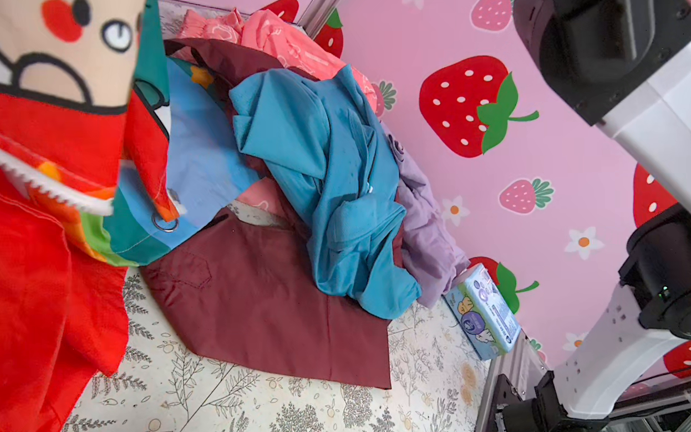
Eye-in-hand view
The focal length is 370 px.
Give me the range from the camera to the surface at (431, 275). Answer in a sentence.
The surface at (431, 275) sits about 537mm away.
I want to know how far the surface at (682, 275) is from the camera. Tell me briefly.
About 295mm from the camera.
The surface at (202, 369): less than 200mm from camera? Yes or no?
No
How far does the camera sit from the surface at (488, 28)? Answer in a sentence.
I'd estimate 679mm.
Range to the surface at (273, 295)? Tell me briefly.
Depth: 382mm.
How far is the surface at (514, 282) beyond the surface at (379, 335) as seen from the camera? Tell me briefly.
Something like 308mm.
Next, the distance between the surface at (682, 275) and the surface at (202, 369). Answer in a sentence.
That's roughly 405mm.
